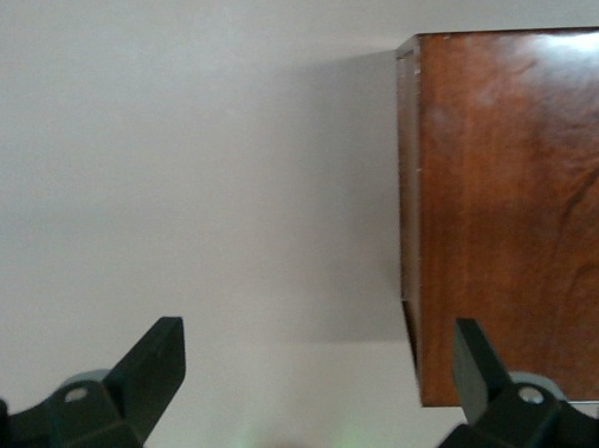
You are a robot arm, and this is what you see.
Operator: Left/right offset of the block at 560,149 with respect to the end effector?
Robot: right: 19.0 cm
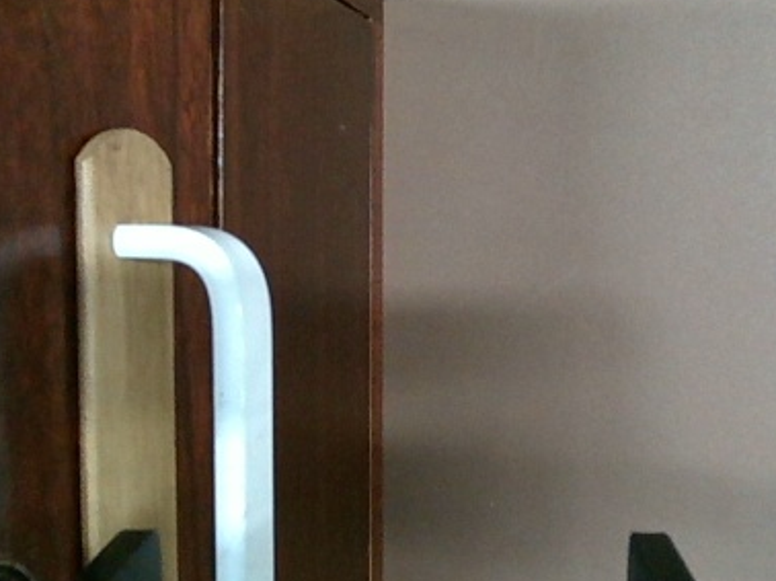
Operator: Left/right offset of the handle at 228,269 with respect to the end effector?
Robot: left: 3.3 cm
